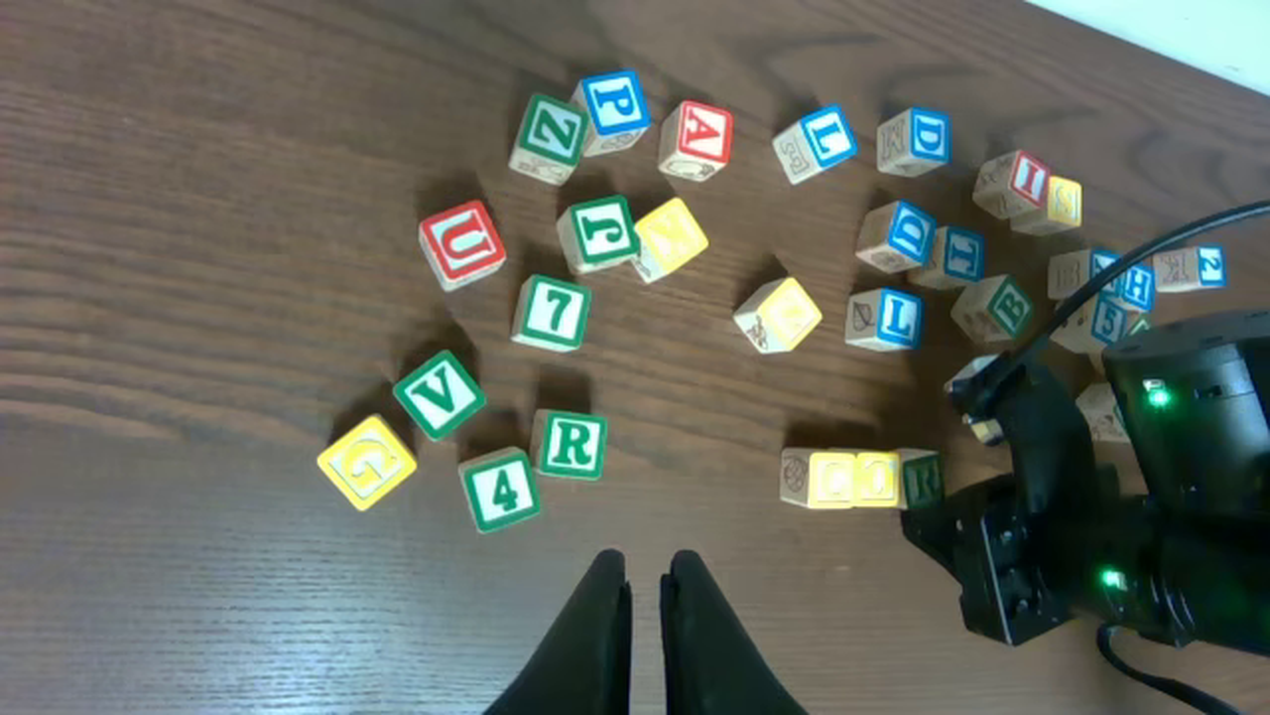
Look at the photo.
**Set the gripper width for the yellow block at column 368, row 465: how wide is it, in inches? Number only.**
1.2

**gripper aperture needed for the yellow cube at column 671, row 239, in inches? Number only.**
1.5

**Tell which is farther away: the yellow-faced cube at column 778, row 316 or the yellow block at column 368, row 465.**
yellow-faced cube

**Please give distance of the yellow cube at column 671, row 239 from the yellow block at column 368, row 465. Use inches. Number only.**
7.0

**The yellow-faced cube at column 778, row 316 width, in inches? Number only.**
1.5

